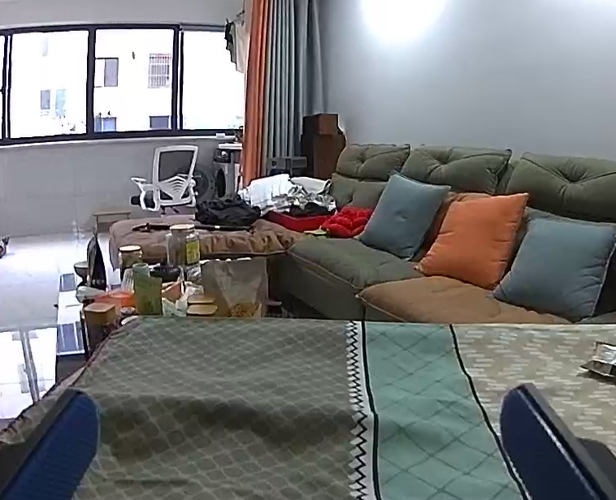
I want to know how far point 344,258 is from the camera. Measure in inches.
Roughly 84.4 in

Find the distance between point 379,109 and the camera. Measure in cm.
Roughly 326.0 cm

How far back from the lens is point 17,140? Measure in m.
Roughly 4.185 m

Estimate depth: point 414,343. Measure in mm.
Roughly 428 mm

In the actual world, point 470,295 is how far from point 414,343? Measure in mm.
Roughly 1343 mm

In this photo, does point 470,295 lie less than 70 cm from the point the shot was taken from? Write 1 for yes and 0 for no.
0

